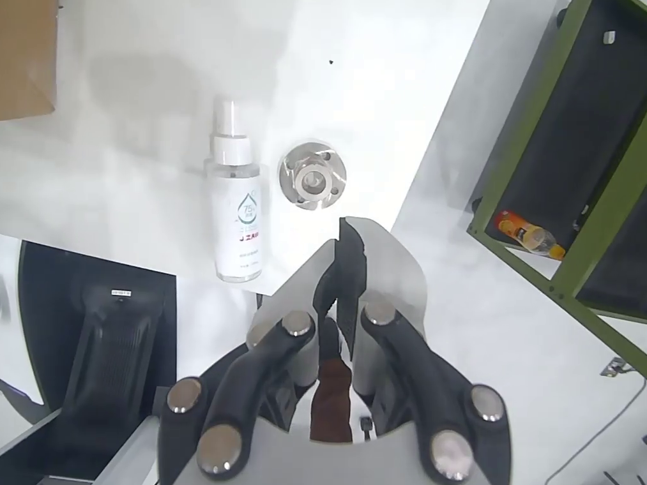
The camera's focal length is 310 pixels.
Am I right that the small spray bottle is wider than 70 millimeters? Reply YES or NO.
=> NO
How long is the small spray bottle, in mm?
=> 143 millimeters
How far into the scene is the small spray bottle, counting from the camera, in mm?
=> 226 millimeters
